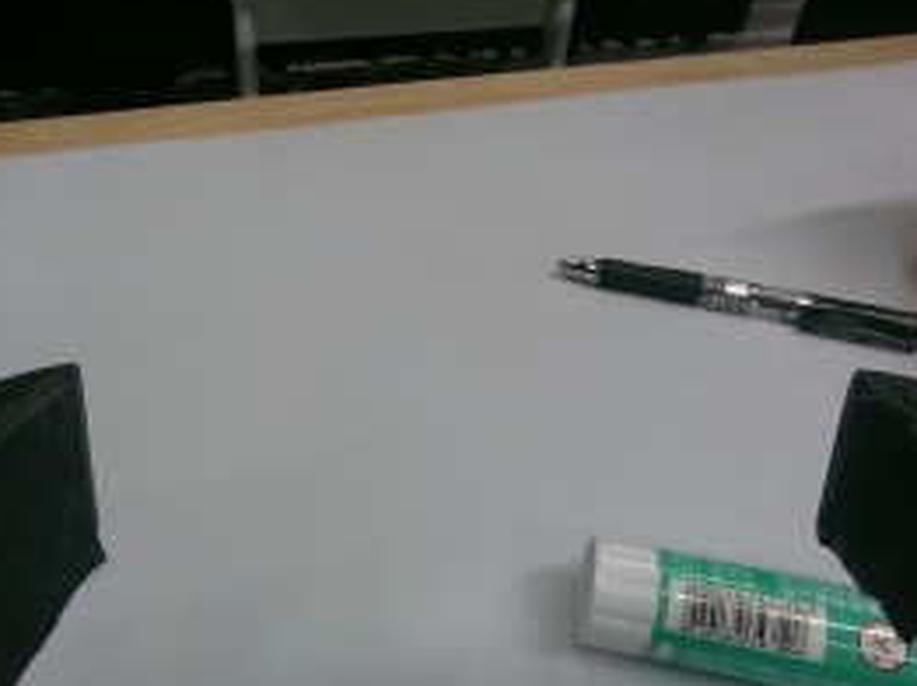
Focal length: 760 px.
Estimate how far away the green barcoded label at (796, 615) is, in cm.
16.0
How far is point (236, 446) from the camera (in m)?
0.228
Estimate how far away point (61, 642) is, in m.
0.178
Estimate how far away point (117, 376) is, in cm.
25.1
